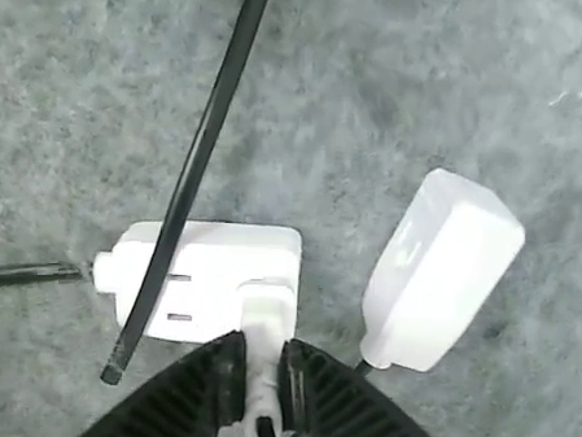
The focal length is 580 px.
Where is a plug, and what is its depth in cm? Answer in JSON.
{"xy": [455, 243], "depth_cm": 14.6}
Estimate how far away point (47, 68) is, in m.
0.147
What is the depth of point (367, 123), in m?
0.159
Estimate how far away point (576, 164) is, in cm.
17.0
